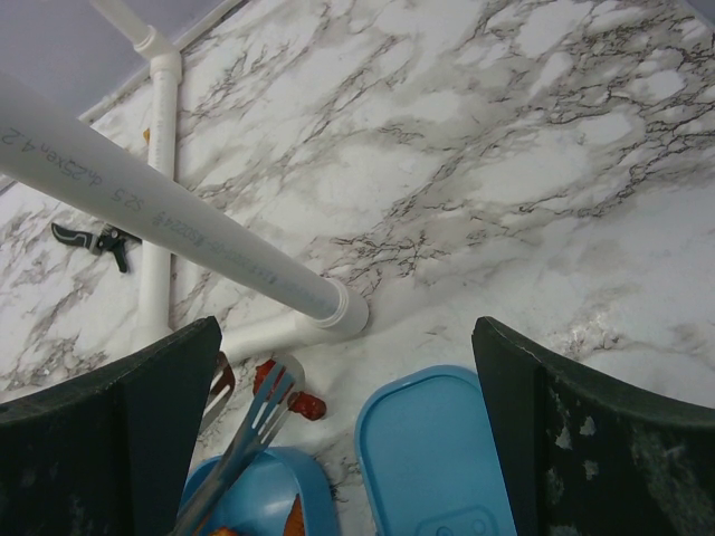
please estimate depth for point (x=146, y=77)
Use meters.
0.546 meters
please estimate depth for point (x=193, y=146)
Use meters.
0.466 meters
please estimate depth for point (x=566, y=383)
Use meters.
0.086 meters
